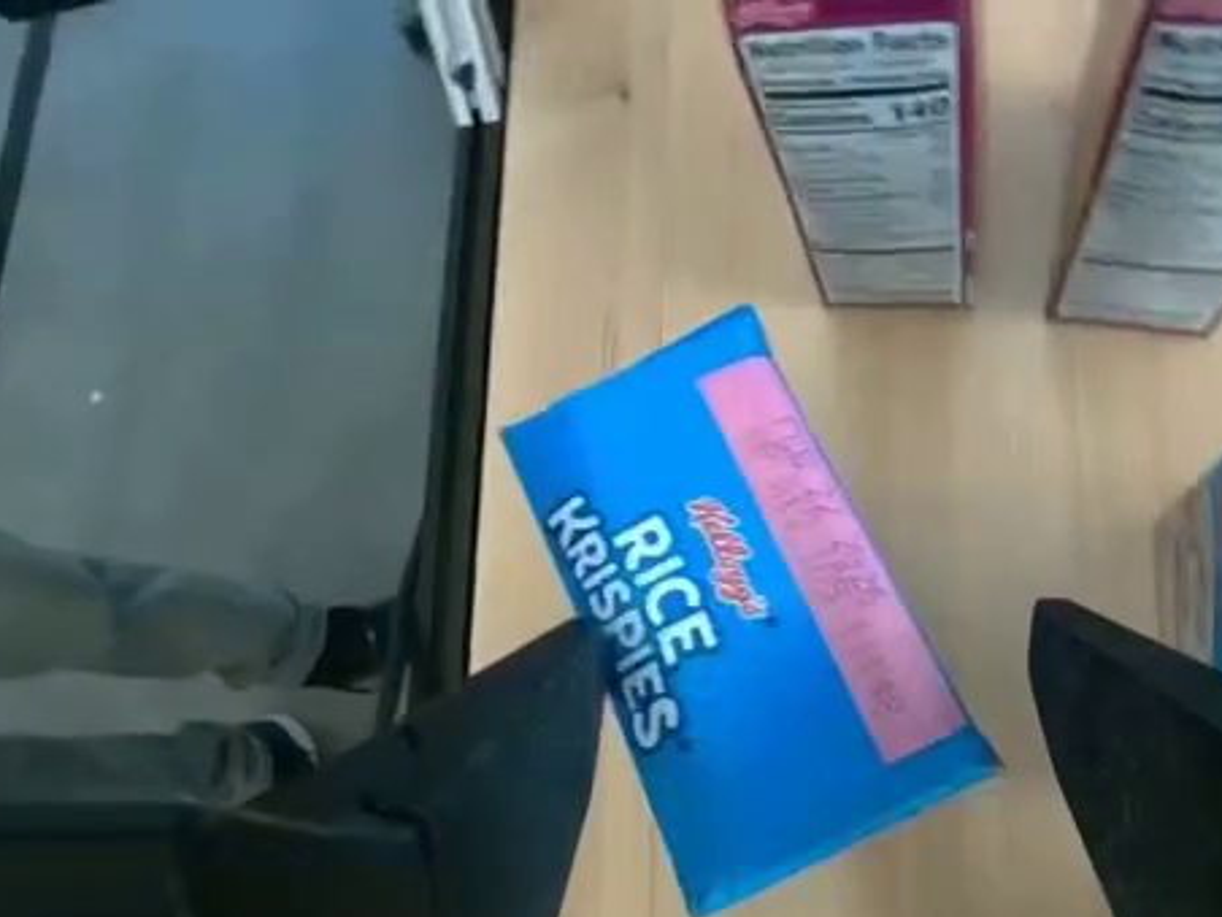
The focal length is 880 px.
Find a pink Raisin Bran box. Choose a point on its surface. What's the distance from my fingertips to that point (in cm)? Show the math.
Where the fingertips would meet: at (824, 638), depth ≈ 10.9 cm
Pink Raisin Bran box: at (858, 66), depth ≈ 15.1 cm
Ahead = object depth - fingertip depth = 15.1 - 10.9 = 4.2 cm
Right of the fingertips ≈ 1.0 cm
Down from the fingertips ≈ -9.1 cm
Distance = √(ahead² + right² + down²) = √(4.2² + 1.0² + (-9.1)²) = 10.1 cm
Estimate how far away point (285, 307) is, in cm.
141.9
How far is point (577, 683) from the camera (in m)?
0.088
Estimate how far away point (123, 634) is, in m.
0.871
